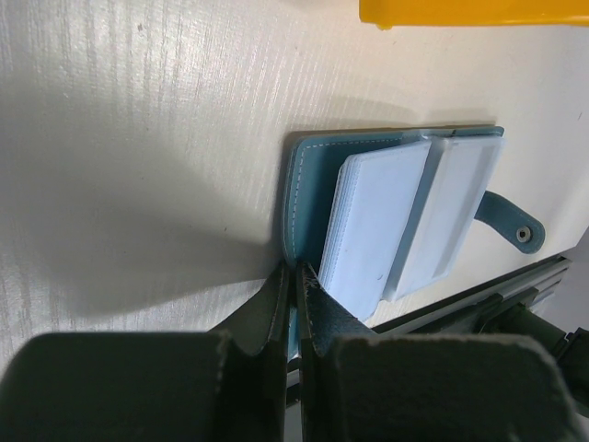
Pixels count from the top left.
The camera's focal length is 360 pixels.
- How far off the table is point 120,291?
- 0.0 cm.
